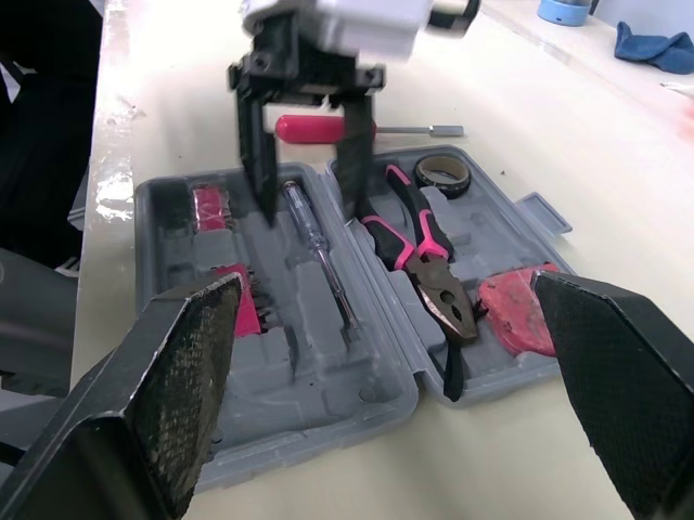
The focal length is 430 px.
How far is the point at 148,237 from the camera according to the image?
0.821ft

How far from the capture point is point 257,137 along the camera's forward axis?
0.220 m

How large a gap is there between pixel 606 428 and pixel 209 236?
22.4 cm

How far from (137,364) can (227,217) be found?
0.219 meters

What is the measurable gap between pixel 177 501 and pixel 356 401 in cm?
13.9

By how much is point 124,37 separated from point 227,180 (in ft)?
1.108

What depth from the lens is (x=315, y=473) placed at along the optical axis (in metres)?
0.179

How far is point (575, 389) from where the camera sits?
0.084 meters

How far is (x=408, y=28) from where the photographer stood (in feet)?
0.509

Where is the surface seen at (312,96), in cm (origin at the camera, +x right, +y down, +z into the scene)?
(-2.1, -8.9, 22.7)

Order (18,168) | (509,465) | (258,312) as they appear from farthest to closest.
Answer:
(18,168)
(258,312)
(509,465)

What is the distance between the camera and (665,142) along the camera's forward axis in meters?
0.424

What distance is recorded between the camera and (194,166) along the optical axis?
1.067 ft

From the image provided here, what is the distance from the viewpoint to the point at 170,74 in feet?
1.425

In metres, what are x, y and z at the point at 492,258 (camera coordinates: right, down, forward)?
(0.088, -0.002, 0.264)

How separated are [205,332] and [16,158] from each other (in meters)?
0.952

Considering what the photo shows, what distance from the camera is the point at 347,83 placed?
0.216 metres

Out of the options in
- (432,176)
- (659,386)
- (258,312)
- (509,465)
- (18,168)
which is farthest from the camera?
(18,168)

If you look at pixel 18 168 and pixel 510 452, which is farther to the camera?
pixel 18 168

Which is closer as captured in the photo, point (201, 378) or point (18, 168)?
point (201, 378)

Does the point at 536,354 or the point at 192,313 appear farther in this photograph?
the point at 536,354

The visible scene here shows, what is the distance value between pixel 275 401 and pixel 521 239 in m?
0.186

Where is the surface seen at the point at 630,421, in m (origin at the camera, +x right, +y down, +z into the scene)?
(0.044, 0.026, 0.067)
